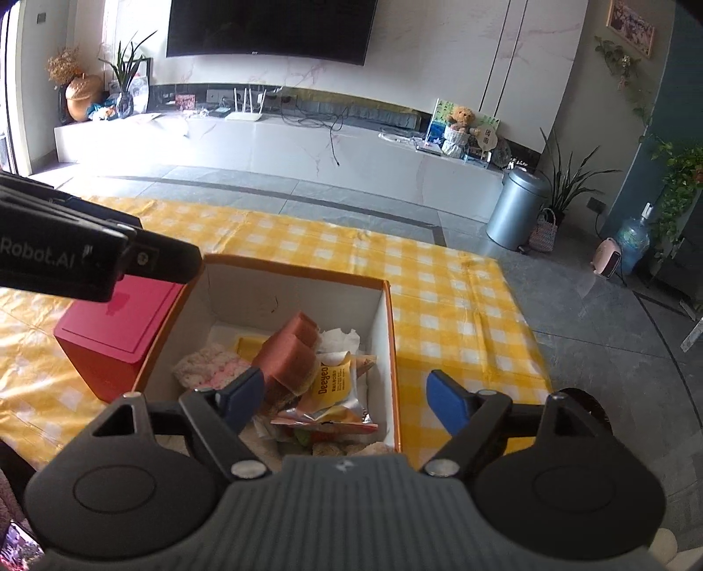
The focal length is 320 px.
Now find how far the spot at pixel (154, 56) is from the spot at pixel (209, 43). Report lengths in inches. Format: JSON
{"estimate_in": 18.9}
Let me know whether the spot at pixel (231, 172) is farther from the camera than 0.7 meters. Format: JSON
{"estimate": true}
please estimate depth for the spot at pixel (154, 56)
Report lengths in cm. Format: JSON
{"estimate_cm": 142.9}
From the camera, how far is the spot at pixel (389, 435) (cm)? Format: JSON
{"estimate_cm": 25.0}
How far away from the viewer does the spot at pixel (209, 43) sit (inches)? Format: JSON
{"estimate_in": 52.8}
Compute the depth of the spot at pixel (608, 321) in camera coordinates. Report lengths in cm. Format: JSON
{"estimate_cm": 134.5}
